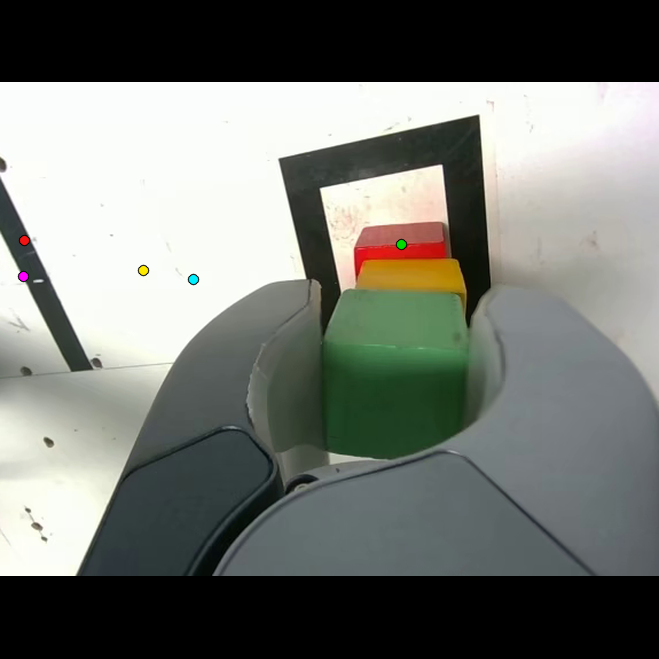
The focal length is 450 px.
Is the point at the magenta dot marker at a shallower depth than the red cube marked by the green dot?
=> No
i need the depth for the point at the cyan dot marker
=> ~26.6cm
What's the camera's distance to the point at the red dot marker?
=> ~27.5cm
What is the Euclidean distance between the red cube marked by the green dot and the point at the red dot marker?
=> ~23.8cm
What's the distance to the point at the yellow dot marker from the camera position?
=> ~26.9cm
